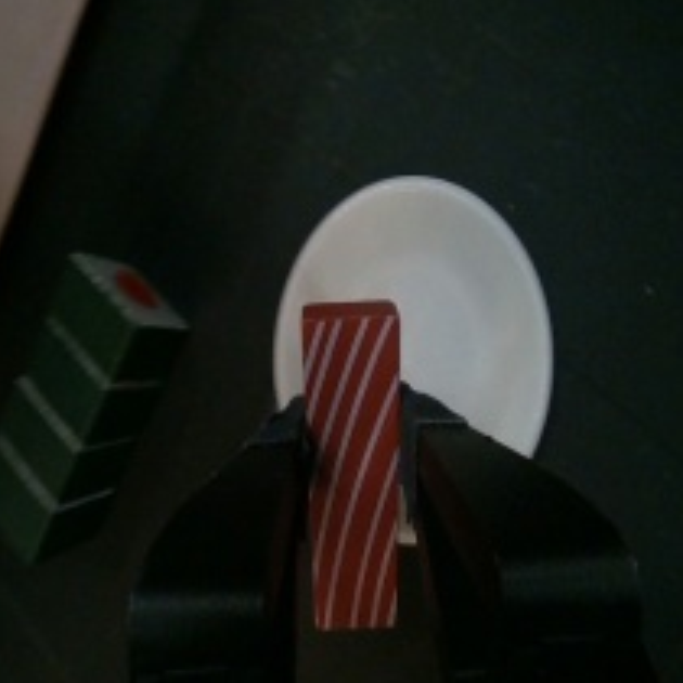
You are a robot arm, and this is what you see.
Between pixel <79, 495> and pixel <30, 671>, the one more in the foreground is pixel <79, 495>.
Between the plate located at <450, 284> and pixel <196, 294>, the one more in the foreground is the plate located at <450, 284>.
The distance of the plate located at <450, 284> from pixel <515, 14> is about 7.9 cm.
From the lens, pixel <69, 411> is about 20.1 cm away.
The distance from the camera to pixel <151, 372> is 21.8 cm.
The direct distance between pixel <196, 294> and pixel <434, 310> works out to 10.6 cm.
